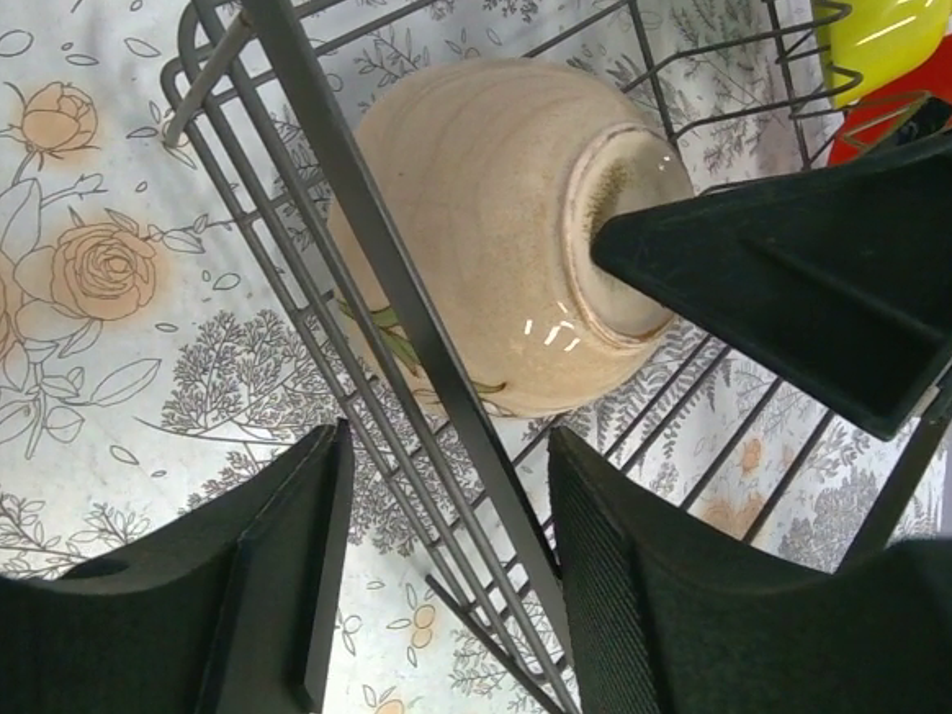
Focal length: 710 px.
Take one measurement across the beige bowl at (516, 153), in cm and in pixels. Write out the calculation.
Physical size ~ 9.3 cm
Edge pixels: (475, 61), (626, 379)
Size in pixels = sqrt((626 - 475)**2 + (379 - 61)**2) = 352 px
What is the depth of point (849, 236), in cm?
15.7
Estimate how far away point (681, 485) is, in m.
0.364
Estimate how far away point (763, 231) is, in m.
0.163
